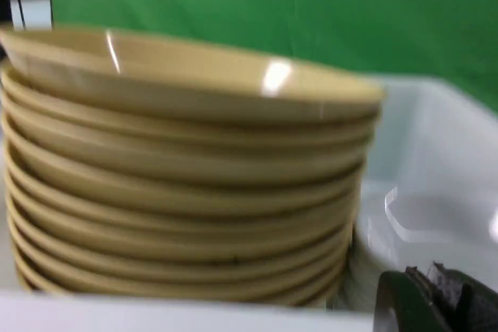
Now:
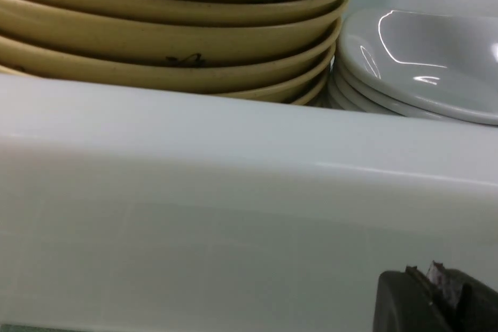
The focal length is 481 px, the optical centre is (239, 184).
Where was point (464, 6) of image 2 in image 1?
[467, 177]
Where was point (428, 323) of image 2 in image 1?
on the gripper
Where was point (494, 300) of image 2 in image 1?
on the gripper
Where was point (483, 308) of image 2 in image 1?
on the gripper
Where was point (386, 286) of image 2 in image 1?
on the gripper
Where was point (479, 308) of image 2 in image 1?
on the gripper
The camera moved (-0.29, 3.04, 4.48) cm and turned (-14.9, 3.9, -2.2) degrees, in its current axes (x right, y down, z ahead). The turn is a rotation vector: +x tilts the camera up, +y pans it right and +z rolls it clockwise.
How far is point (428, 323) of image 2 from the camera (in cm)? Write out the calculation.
Match in image 1: it moves with the camera, so can't triangulate
Depth ≈ 9.2 cm
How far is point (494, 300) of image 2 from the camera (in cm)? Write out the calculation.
Match in image 1: it moves with the camera, so can't triangulate
Depth ≈ 9.6 cm
